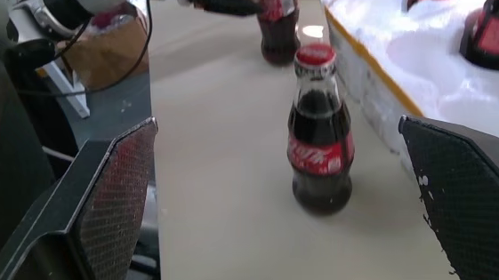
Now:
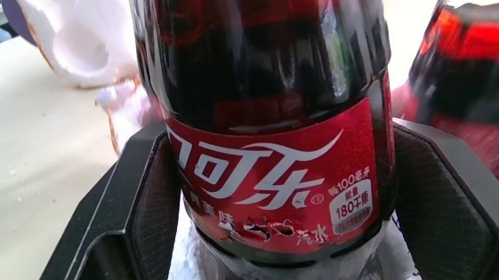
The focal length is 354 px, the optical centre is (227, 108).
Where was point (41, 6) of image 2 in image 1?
out of view
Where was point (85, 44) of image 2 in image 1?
out of view
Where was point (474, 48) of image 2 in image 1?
out of view
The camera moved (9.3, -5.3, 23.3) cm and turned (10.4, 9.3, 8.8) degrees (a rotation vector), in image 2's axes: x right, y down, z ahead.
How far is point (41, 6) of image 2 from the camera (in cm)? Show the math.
In image 1: out of view, so can't triangulate
Depth ~ 36.0 cm
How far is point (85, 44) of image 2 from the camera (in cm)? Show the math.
In image 1: out of view, so can't triangulate
Depth ~ 38.5 cm
